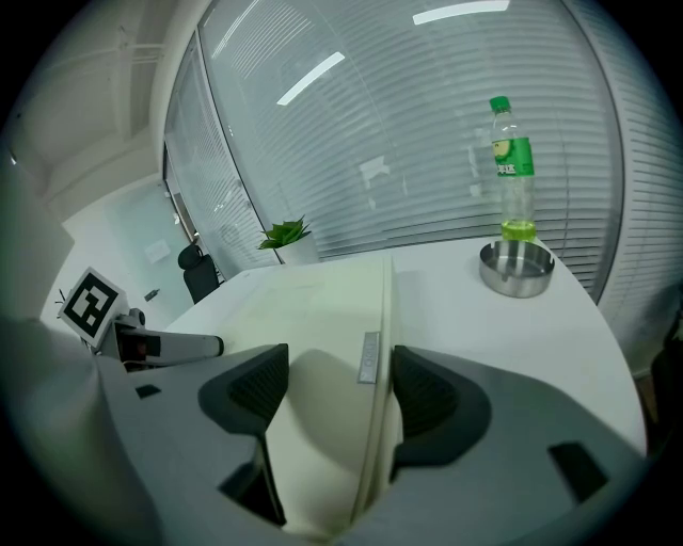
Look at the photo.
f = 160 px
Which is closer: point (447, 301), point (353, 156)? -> point (447, 301)
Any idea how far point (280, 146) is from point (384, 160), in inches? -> 12.3
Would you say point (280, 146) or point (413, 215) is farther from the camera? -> point (280, 146)
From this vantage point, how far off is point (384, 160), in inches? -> 11.8
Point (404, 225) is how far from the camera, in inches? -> 14.0
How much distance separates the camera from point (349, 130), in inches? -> 11.5
